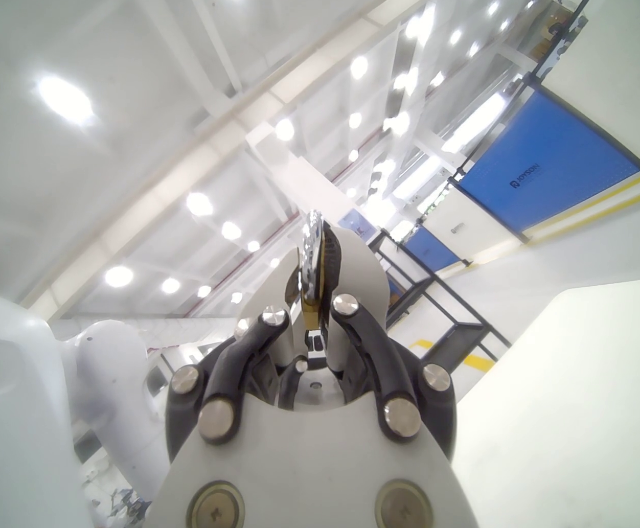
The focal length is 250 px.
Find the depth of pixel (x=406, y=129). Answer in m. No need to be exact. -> 5.31
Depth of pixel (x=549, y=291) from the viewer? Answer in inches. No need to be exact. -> 67
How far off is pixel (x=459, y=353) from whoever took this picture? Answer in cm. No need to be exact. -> 115
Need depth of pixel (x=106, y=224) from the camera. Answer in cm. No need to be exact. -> 323
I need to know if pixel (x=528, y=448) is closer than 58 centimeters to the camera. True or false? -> True
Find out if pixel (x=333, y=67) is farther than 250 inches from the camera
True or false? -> False
